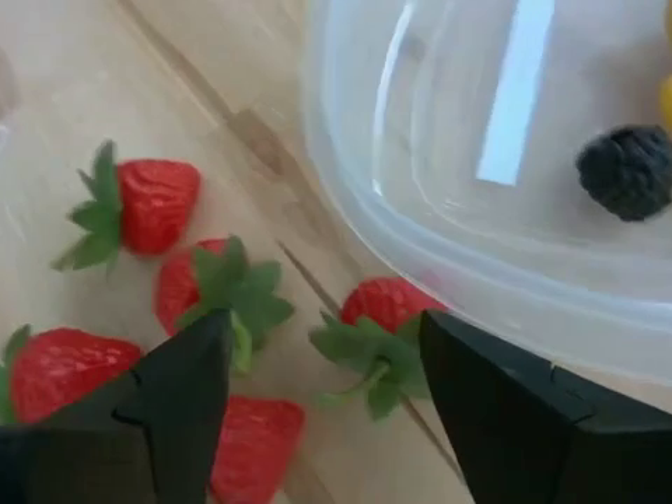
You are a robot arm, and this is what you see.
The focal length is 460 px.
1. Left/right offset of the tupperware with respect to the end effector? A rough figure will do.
Right: 4 cm
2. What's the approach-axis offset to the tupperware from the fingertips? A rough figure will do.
3 cm
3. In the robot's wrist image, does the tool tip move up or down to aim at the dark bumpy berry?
Up
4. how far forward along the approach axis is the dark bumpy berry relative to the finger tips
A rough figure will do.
3 cm
